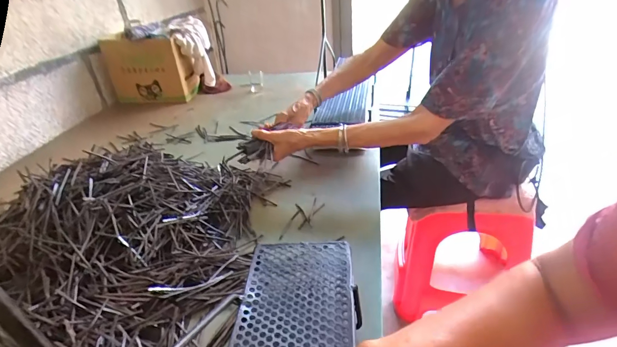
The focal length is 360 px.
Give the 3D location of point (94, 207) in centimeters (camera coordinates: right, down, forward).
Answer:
(-39.3, 6.2, 66.3)

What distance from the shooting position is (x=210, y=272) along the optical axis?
0.619 metres

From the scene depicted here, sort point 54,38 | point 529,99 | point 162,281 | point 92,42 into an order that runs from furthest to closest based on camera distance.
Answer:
point 92,42 → point 54,38 → point 529,99 → point 162,281

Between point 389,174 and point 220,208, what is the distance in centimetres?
47.6

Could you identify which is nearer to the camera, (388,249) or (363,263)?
(363,263)

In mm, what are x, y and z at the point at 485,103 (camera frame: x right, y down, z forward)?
(352, -140, 720)

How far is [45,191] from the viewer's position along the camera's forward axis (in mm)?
665

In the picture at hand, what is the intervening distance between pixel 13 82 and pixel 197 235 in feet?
3.008

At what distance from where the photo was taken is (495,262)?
1414 mm

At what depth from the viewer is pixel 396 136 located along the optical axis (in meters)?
0.761

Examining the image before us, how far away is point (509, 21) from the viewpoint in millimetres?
637

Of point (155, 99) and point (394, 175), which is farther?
point (155, 99)

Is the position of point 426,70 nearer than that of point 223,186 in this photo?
No

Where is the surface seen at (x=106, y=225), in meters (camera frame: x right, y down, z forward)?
(-0.378, 0.098, 0.677)

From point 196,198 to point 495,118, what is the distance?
674 mm

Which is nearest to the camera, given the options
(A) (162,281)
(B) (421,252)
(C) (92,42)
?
(A) (162,281)

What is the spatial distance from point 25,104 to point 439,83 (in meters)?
1.249

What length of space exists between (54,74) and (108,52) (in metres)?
0.199

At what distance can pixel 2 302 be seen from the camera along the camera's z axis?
0.170 metres

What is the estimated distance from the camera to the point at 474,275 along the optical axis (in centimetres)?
137.0

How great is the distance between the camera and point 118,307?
1.777ft

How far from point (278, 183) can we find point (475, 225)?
573 millimetres

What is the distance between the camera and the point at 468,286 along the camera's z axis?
133.9cm
